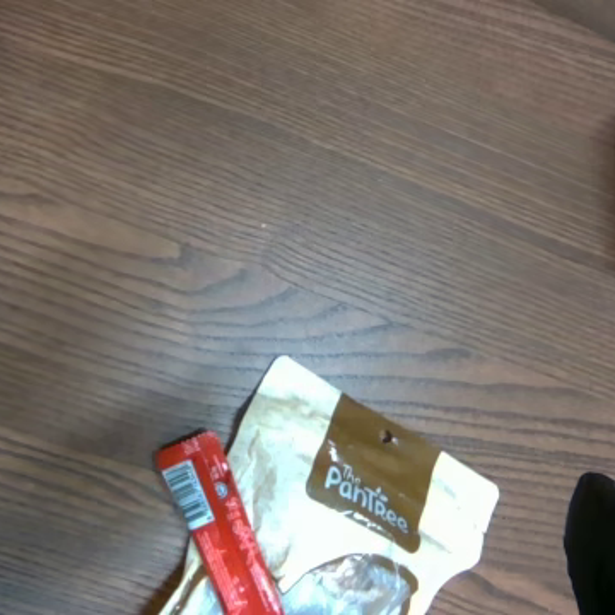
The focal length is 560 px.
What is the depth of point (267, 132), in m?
0.331
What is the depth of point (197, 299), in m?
0.309
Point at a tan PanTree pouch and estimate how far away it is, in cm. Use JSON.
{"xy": [369, 509], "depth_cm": 28.8}
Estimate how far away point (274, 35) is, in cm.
34.1
